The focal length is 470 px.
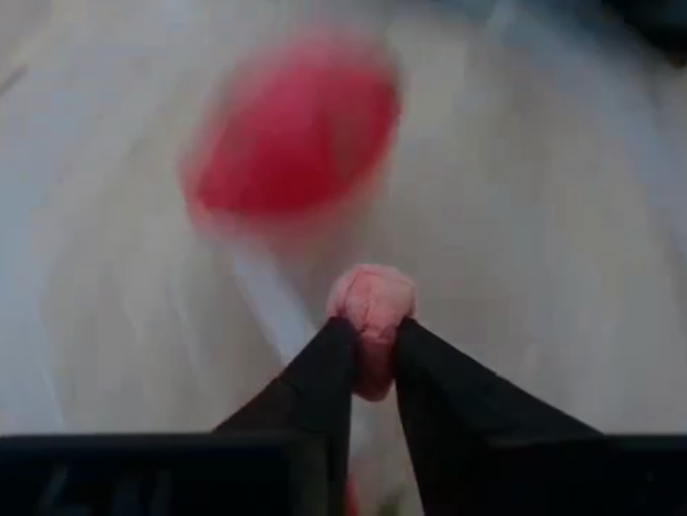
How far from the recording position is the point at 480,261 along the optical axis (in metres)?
0.179

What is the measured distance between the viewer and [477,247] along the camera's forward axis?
0.598 ft

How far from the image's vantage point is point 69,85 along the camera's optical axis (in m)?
0.221

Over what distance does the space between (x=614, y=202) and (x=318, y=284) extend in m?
0.134

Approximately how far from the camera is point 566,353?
161 mm

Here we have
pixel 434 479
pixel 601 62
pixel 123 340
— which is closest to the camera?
pixel 434 479

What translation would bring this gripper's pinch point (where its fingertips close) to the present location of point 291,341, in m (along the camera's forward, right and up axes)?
(0.046, -0.024, -0.008)

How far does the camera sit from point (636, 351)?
164mm

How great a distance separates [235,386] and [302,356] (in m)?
0.073

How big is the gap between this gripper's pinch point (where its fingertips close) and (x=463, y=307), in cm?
6.8

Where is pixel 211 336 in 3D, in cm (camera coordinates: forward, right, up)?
(15.5, -4.5, -2.6)

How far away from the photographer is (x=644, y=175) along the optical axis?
21.2 cm

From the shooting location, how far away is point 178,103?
0.717 ft

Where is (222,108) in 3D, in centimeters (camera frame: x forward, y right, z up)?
(21.9, -5.8, 7.1)

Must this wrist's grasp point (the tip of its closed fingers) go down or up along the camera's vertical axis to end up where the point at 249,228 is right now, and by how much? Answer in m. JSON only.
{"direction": "up", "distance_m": 0.032}

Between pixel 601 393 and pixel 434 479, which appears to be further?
pixel 601 393

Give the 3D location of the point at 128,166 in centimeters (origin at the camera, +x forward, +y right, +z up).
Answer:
(19.4, -9.2, 3.9)

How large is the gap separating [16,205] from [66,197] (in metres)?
0.019

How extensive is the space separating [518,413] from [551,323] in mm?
116

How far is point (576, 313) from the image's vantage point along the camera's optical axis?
170 millimetres

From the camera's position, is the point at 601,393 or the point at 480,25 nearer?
the point at 601,393

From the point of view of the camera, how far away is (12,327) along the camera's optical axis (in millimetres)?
151

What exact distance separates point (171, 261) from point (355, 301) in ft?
0.306

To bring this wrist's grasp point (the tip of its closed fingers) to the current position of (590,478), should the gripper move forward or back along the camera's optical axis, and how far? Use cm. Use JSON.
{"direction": "back", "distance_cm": 7.0}

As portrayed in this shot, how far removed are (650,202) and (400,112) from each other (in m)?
0.117

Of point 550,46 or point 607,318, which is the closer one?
point 607,318

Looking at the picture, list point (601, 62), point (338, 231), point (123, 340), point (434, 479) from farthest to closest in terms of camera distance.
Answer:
point (601, 62)
point (338, 231)
point (123, 340)
point (434, 479)
